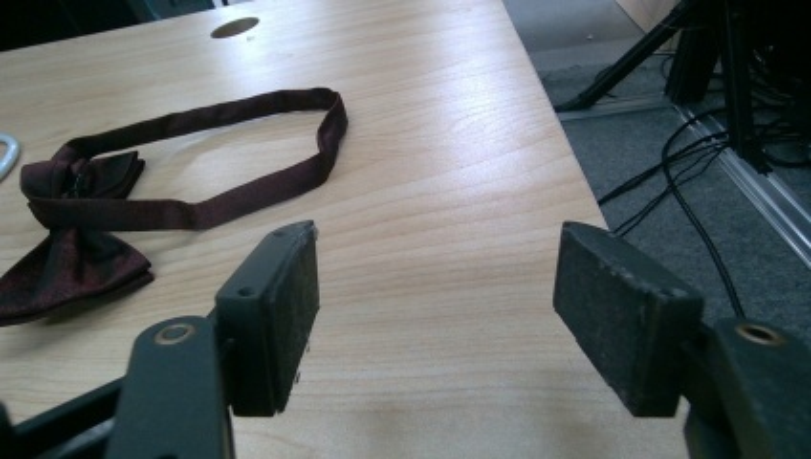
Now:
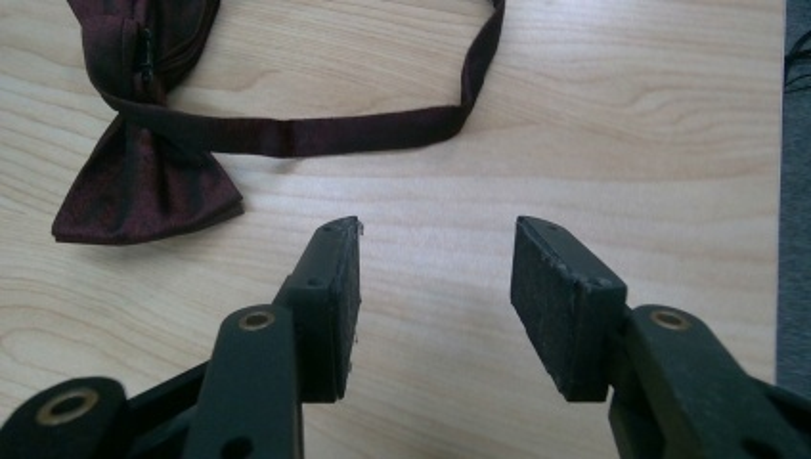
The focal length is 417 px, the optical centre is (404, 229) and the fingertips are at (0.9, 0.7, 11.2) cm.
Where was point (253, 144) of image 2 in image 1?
[157, 219]
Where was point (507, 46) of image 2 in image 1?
[353, 128]
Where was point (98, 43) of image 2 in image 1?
[33, 172]
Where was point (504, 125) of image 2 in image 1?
[359, 167]
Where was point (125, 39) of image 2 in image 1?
[56, 170]
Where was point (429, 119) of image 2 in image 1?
[301, 170]
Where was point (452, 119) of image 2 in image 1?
[319, 168]
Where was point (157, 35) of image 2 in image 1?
[91, 185]
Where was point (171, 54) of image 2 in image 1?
[101, 192]
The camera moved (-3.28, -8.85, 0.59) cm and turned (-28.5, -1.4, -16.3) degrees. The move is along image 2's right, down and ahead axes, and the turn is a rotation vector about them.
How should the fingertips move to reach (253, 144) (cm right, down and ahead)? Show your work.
Match in image 1: (157, 219)
Lens distortion: small
Corrected for the turn = (157, 219) rotated by (28.5, 1.4, 16.3) degrees = (171, -93)
Parallax in y = -93 - 144 = -237 px
Pixels from centre = -93 - 229 = -322 px
Depth = (focal length * move down - pixels from centre * move ahead) / parallax = (417 * (-8.85) - (-322) * 0.59) / (-237) = (-3690.45 - (-189.98)) / (-237) = -3500.47 / (-237) = 14.8 cm
Right of the camera = (x - centre x) * depth / focal length = (253 - 404) * 14.8 / 417 = -5.4 cm
Down from the camera = (y - centre y) * depth / focal length = (144 - 229) * 14.8 / 417 = -3.0 cm
From the fingertips = (right, down, depth) - fingertips = (-5.4, -3.0, 14.8) - (0.9, 0.7, 11.2) = (-6.3, -3.7, 3.6) cm
Is that point where the fingertips would close? no
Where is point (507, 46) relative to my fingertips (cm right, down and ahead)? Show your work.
Match in image 1: (353, 128)
Lens distortion: small
Corrected for the turn = (353, 128) rotated by (28.5, 1.4, 16.3) degrees = (425, -158)
Parallax in y = -158 - 46 = -204 px
Pixels from centre = -158 - 229 = -387 px
Depth = (focal length * move down - pixels from centre * move ahead) / parallax = (417 * (-8.85) - (-387) * 0.59) / (-204) = (-3690.45 - (-228.33)) / (-204) = -3462.12 / (-204) = 17.0 cm
Right of the camera = (x - centre x) * depth / focal length = (507 - 404) * 17.0 / 417 = 4.2 cm
Down from the camera = (y - centre y) * depth / focal length = (46 - 229) * 17.0 / 417 = -7.5 cm
From the fingertips = (right, down, depth) - fingertips = (4.2, -7.5, 17.0) - (0.9, 0.7, 11.2) = (3.3, -8.2, 5.8) cm
Is that point where the fingertips would close? no
